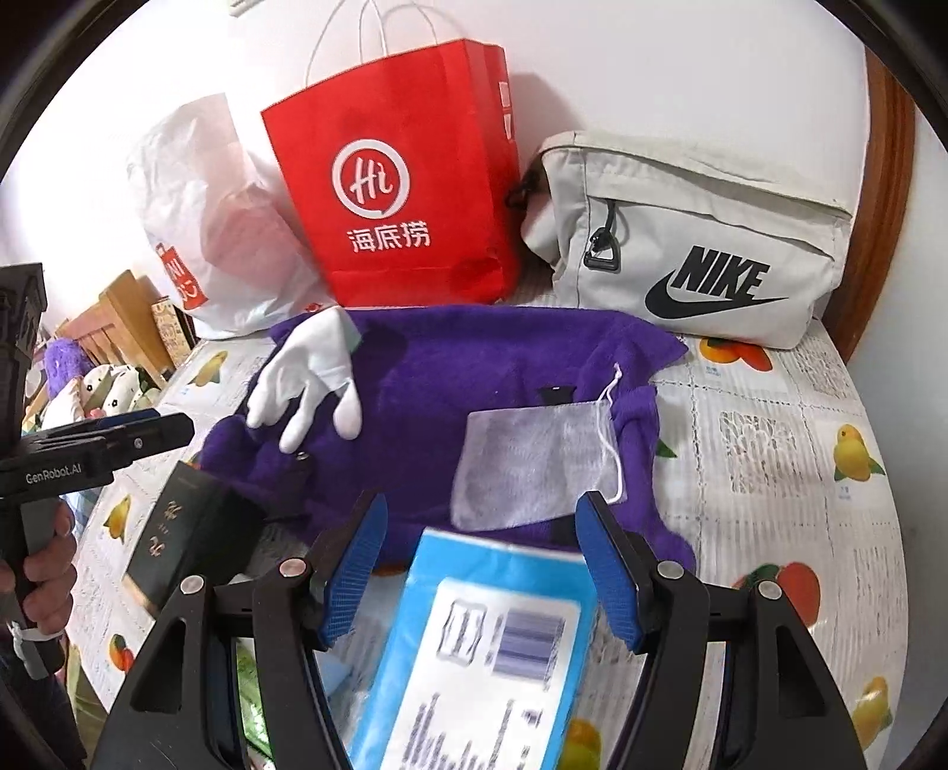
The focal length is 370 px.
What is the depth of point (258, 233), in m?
0.339
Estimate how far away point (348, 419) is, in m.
0.279
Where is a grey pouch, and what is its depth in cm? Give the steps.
Location: (528, 468)
Opposite edges: (454, 476), (616, 433)
Span in the image = √((616 − 454)² + (476 − 433)²) = 168 px
Physical span ≈ 11.0 cm
Distance = focal length × physical span ÷ span in the image = 370 × 11.0 ÷ 168 = 24.2 cm
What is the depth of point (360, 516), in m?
0.090
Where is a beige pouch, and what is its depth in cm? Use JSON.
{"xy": [700, 237], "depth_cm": 24.3}
